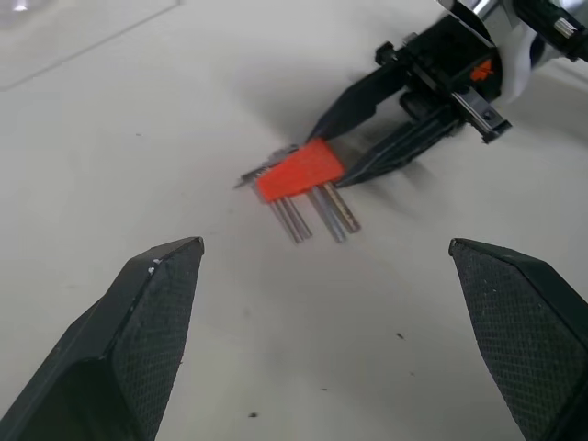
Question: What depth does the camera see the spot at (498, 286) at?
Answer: 8.0 cm

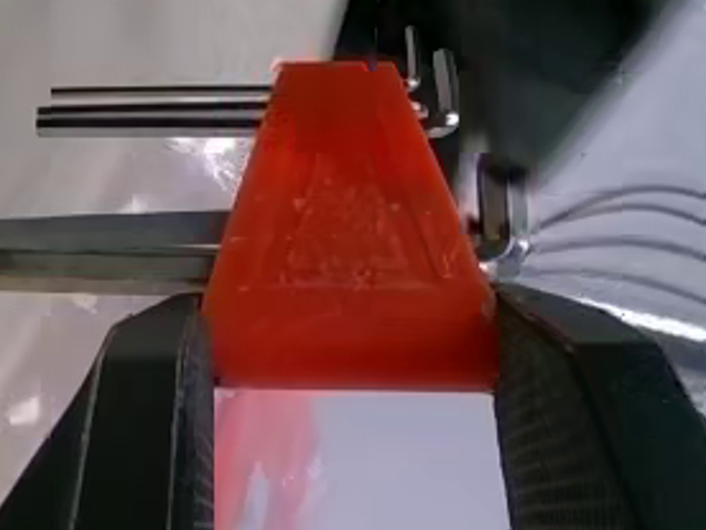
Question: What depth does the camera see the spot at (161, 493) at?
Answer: 6.5 cm

